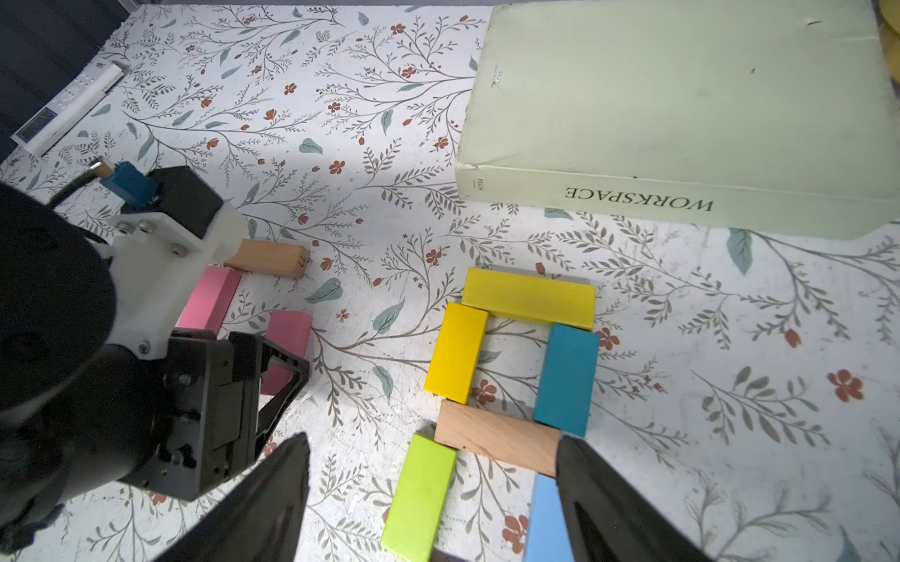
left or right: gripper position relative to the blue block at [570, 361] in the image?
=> Left.
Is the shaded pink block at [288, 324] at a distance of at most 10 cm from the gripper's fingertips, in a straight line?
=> No.
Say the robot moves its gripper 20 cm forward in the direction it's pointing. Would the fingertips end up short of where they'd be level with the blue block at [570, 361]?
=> No.
